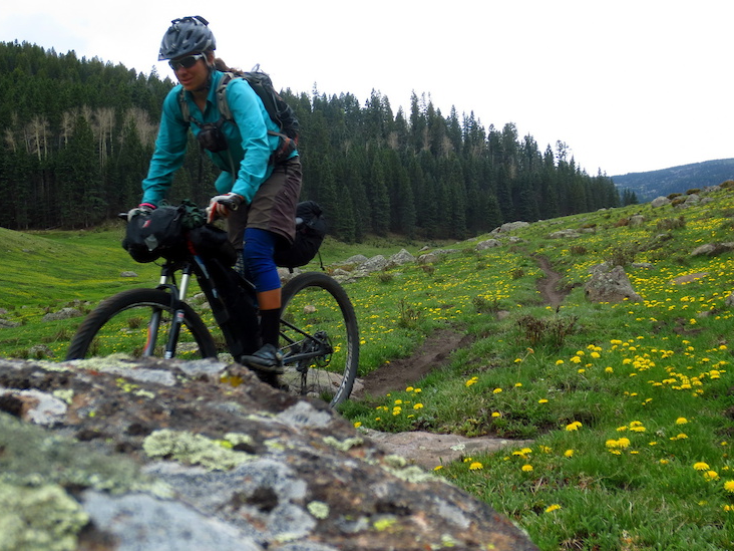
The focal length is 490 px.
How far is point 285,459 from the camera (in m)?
1.39

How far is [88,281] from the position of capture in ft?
138

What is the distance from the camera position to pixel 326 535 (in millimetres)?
1153

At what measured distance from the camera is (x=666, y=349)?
6650mm

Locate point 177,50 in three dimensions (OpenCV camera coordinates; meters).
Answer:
(-1.35, -1.61, 3.52)

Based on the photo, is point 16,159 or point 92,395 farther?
point 16,159

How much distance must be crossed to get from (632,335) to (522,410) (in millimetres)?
4169

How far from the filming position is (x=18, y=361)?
1872mm

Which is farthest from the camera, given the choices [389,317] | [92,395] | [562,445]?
[389,317]

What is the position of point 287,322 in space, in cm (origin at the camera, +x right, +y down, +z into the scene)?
(-80, 48, 493)

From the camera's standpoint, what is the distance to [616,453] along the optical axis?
3.55 m

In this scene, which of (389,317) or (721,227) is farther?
(721,227)

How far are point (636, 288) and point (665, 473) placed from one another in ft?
38.6

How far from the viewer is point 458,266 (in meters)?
26.4

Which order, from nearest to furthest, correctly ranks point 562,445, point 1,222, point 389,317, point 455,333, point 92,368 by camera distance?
1. point 92,368
2. point 562,445
3. point 455,333
4. point 389,317
5. point 1,222

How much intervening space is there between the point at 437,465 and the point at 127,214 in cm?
302

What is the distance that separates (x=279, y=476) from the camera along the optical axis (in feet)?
4.25

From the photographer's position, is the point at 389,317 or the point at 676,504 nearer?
the point at 676,504

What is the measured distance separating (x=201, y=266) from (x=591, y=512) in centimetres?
306

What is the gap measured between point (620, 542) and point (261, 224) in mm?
3222

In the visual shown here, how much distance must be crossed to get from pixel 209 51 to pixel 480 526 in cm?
366

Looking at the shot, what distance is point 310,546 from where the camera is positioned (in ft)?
3.63

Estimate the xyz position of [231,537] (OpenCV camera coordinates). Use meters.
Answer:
(-0.29, 0.55, 1.03)
